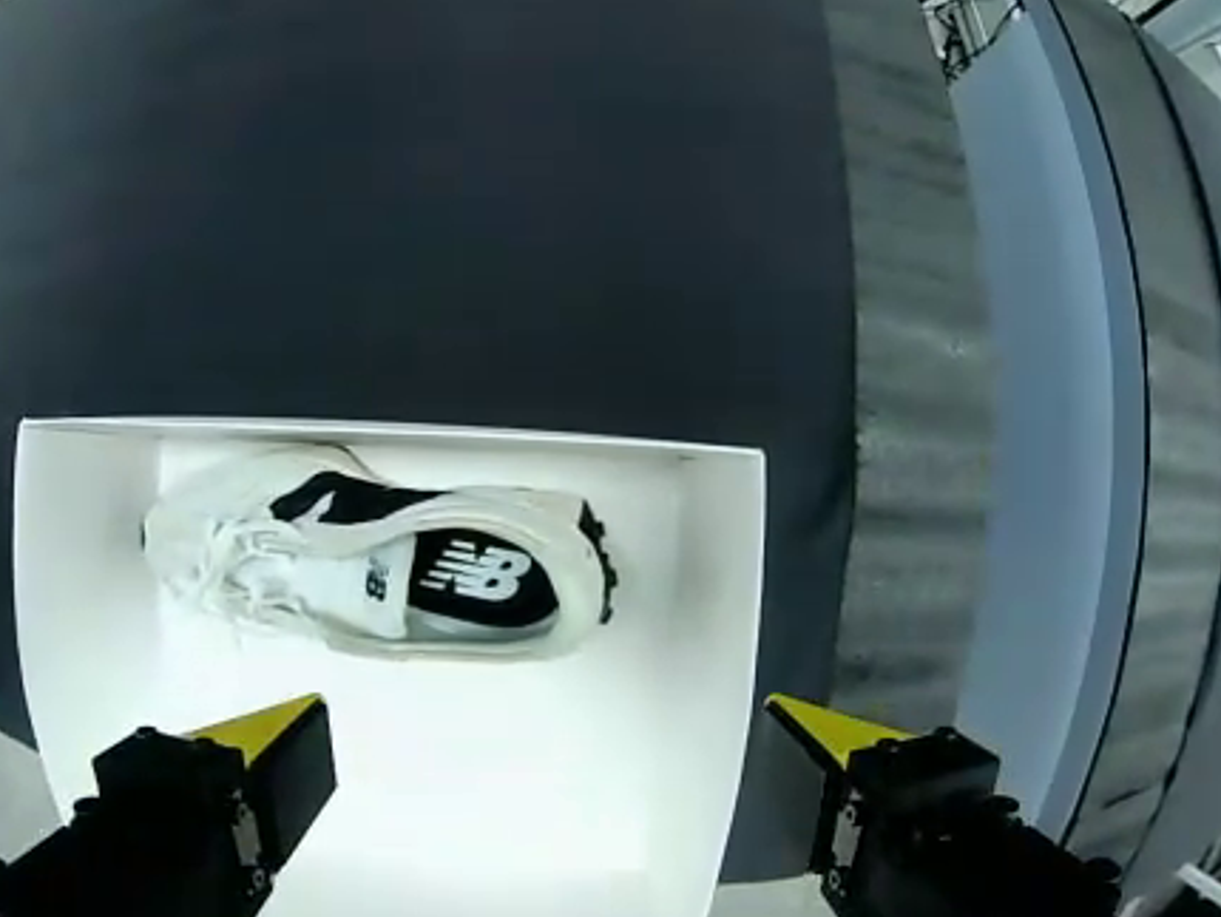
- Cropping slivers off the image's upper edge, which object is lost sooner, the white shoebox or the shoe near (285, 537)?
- The shoe.
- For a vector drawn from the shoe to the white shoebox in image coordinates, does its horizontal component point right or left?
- Right.
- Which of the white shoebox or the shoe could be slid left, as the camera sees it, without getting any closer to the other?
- The shoe.
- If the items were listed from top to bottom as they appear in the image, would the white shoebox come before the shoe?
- No.
